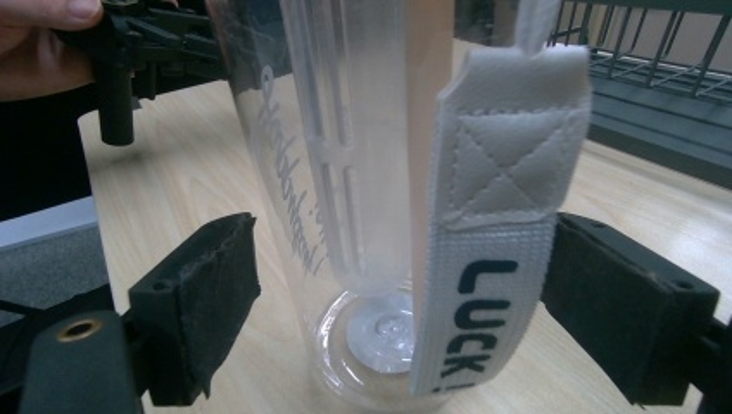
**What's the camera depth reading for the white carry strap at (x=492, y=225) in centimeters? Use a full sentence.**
The distance from the camera to the white carry strap at (x=492, y=225) is 7.3 cm.

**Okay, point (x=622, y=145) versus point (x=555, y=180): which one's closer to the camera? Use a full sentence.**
Of point (x=622, y=145) and point (x=555, y=180), the camera is closer to point (x=555, y=180).

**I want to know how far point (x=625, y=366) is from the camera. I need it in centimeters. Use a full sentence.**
The estimated depth of point (x=625, y=366) from the camera is 7.0 cm.

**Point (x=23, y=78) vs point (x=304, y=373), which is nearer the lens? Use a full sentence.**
Of point (x=23, y=78) and point (x=304, y=373), the one in front from the camera's view is point (x=304, y=373).

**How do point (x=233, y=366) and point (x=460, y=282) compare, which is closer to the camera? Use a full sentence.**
Of the two, point (x=233, y=366) and point (x=460, y=282), the one nearest the camera is point (x=460, y=282).

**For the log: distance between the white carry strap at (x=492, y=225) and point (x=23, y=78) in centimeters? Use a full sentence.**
The direct distance between the white carry strap at (x=492, y=225) and point (x=23, y=78) works out to 33.1 cm.

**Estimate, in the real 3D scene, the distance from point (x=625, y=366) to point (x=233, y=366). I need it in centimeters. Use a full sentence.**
The actual distance between point (x=625, y=366) and point (x=233, y=366) is close to 14.2 cm.

